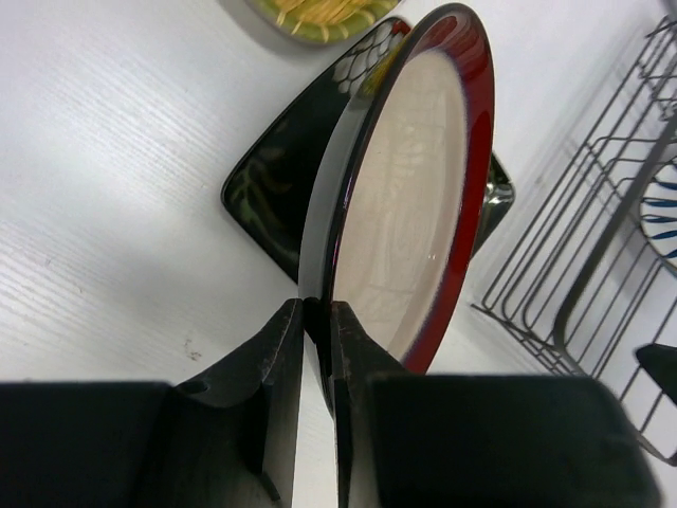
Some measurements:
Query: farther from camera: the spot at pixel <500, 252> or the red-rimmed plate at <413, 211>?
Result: The spot at pixel <500, 252> is deeper.
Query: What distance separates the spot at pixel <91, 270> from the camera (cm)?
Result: Roughly 25.8 centimeters from the viewpoint.
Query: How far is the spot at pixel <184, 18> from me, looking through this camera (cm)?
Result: Roughly 25.9 centimeters.
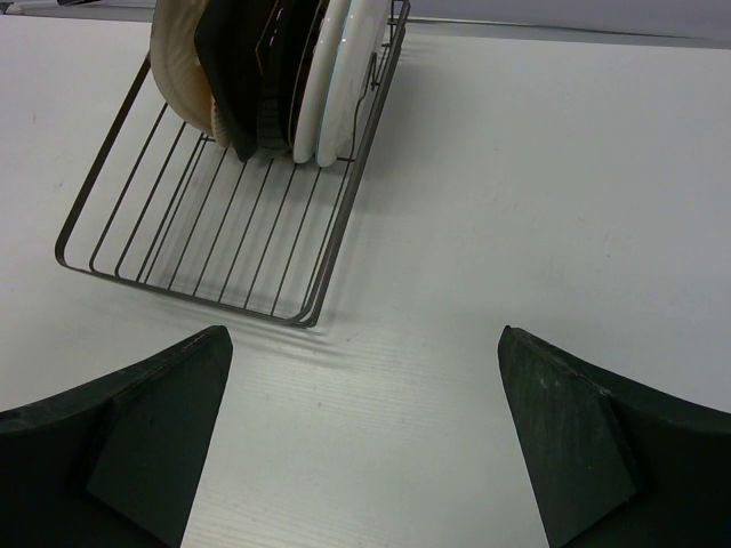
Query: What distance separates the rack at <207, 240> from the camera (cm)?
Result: Roughly 51.0 centimeters from the viewpoint.
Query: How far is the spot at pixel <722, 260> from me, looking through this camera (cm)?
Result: Roughly 41.9 centimeters.
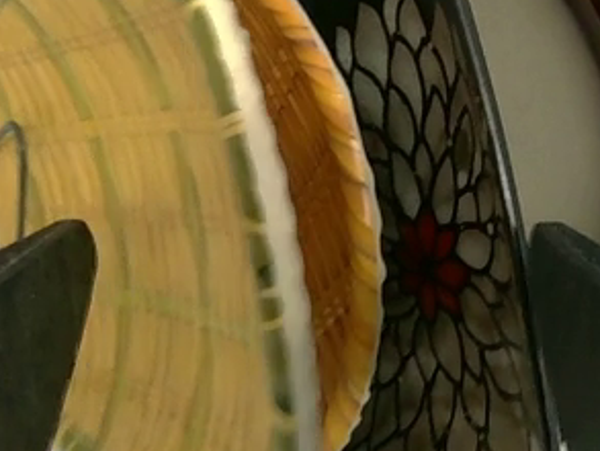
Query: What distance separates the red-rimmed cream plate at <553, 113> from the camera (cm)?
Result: Roughly 20.3 centimeters from the viewpoint.
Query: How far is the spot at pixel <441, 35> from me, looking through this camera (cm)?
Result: Roughly 17.4 centimeters.
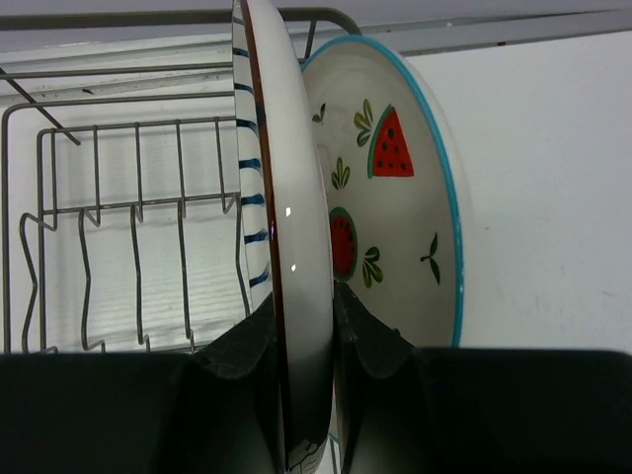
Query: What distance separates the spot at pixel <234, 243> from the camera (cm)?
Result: Roughly 30.7 centimeters from the viewpoint.
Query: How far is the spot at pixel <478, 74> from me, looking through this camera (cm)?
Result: Roughly 35.4 centimeters.
